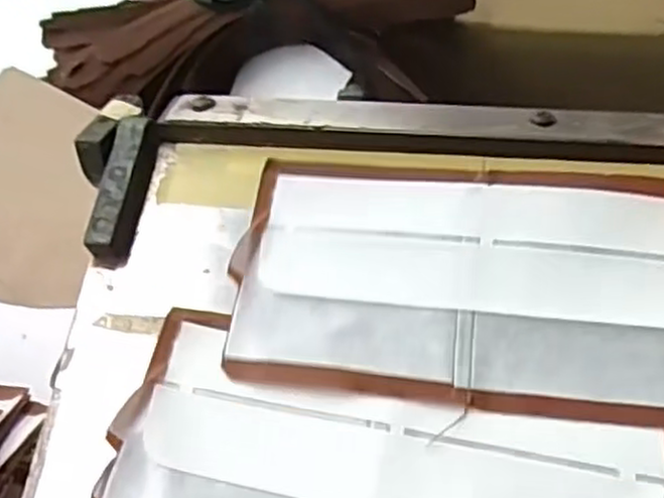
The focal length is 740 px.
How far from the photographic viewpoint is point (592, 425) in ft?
1.026

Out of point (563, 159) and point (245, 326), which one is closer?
point (245, 326)

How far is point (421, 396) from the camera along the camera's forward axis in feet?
1.055

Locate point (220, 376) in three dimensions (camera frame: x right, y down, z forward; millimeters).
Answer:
(-51, 58, 333)

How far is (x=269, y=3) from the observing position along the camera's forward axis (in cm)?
57.2

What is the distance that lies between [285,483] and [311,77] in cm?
36.6

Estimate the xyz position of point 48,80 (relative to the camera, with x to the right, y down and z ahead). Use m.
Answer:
(-0.227, -0.134, 0.604)

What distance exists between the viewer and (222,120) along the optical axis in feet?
1.299

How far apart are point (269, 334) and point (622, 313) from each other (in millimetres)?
160

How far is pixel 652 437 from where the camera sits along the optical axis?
0.309m

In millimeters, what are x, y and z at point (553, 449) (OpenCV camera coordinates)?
(93, 84, 308)

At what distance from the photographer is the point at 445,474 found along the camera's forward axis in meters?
0.303

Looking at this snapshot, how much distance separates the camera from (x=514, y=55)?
641 millimetres

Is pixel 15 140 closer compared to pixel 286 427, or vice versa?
pixel 286 427

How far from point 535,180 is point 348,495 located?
18.0 cm

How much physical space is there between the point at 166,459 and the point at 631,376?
20.4 centimetres

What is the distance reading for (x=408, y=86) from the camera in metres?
0.591

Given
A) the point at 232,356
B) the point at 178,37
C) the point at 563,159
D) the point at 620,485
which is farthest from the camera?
the point at 178,37

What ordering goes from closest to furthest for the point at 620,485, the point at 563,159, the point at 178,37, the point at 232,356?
the point at 620,485 → the point at 232,356 → the point at 563,159 → the point at 178,37

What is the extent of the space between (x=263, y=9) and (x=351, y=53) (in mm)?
73

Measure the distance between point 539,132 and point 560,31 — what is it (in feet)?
0.905

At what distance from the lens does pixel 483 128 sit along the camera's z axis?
0.397m

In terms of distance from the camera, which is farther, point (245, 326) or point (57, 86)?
point (57, 86)
